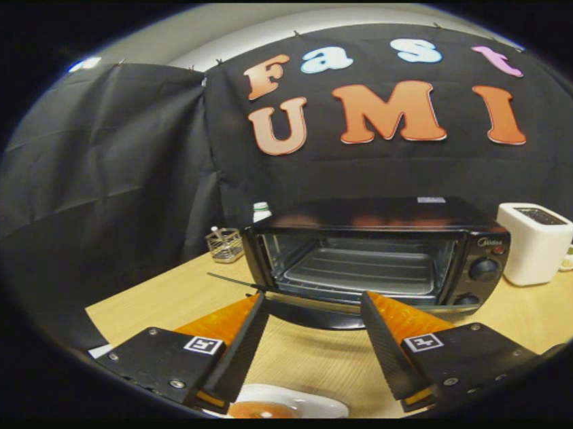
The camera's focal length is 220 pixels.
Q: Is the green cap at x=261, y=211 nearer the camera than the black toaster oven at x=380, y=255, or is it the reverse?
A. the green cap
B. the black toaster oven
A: B.
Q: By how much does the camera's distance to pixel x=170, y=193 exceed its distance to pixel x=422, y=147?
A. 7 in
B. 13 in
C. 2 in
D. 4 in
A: B.
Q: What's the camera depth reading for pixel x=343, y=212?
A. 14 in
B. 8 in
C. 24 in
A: A.
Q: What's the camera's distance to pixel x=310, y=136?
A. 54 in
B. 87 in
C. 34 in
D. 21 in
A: C.
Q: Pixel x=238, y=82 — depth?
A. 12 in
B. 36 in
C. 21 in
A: B.
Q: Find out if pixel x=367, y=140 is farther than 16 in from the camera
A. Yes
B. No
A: A.
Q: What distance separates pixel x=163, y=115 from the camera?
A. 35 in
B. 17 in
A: A.
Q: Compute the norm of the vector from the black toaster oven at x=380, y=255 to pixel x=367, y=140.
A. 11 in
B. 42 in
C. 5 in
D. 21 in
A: D.
